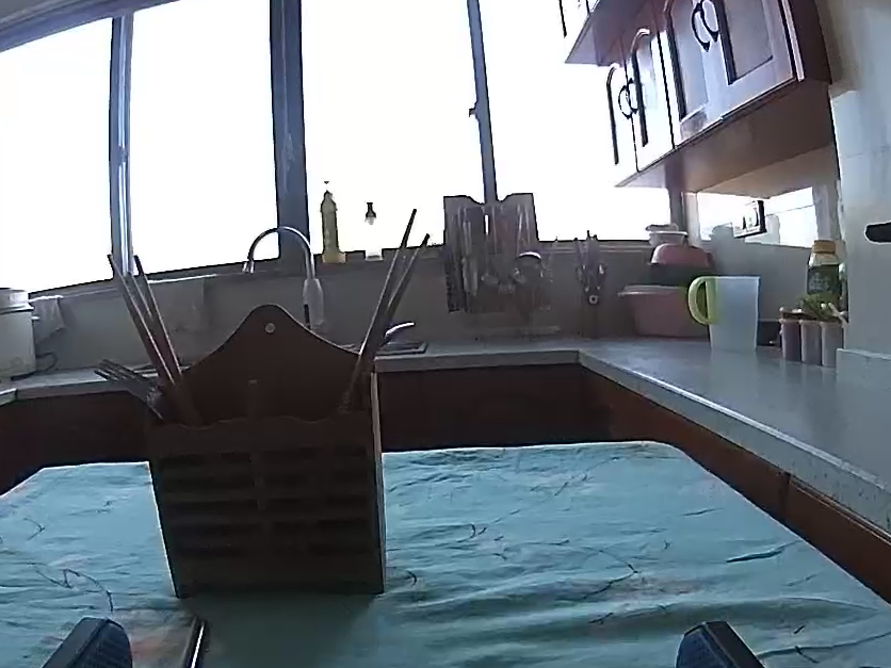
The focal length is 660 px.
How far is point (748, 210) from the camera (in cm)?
154.3
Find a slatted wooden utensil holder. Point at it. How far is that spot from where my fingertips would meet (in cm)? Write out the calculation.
Where the fingertips would meet: pixel (404, 611), depth: about 12.9 cm
Slatted wooden utensil holder: pixel (270, 497), depth: about 40.0 cm
Forward = object depth - fingertip depth = 40.0 - 12.9 = 27.1 cm
Right of the fingertips: about -8.1 cm
Down from the fingertips: about 0.5 cm
Straight-line distance = sqrt(forward^2 + right^2 + down^2) = sqrt(27.1^2 + (-8.1)^2 + 0.5^2) = 28.3 cm
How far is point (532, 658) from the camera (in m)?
0.314
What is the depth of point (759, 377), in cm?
85.8
